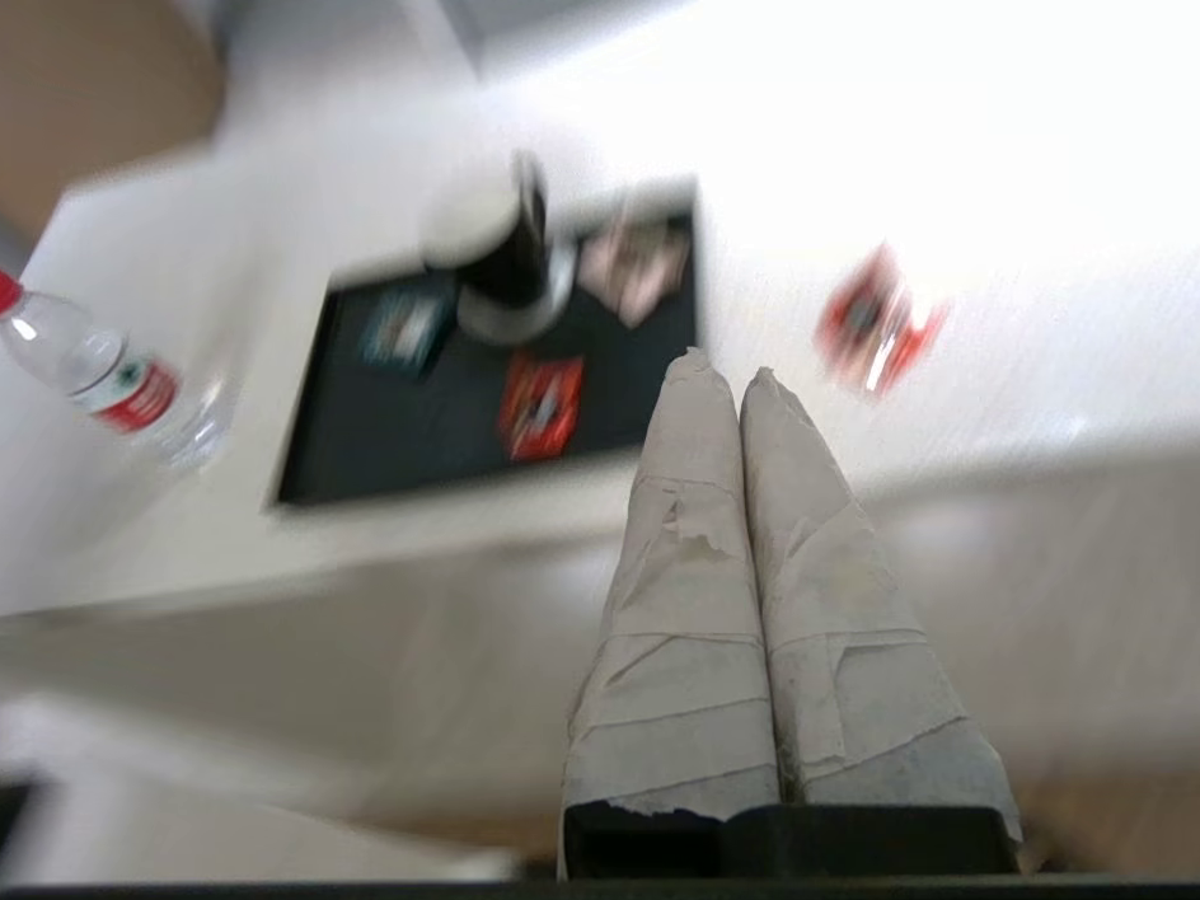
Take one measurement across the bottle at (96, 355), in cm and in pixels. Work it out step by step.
Physical size ≈ 6.2 cm
Opposite edges: (68, 397), (114, 330)
Size in the image = sqrt((114 - 68)^2 + (397 - 330)^2) = 81 px
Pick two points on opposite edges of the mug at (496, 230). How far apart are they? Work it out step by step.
Physical size ≈ 9.0 cm
Opposite edges: (425, 230), (545, 230)
Size in the image = 545 - 425 = 120 px
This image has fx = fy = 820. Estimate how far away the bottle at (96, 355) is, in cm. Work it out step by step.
Distance from the camera = focal length * physical size / size in the image = 820 * 6.2 / 81 = 62.8 cm
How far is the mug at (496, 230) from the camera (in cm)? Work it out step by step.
Distance from the camera = focal length * physical size / size in the image = 820 * 9.0 / 120 = 61.5 cm
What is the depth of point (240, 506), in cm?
65.7
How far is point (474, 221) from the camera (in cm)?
61.1
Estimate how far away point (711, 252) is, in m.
0.680
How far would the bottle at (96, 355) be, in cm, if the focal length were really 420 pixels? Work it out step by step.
Distance from the camera = focal length * physical size / size in the image = 420 * 6.2 / 81 = 32.1 cm
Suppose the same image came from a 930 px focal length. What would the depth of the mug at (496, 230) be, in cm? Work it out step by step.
Distance from the camera = focal length * physical size / size in the image = 930 * 9.0 / 120 = 69.8 cm
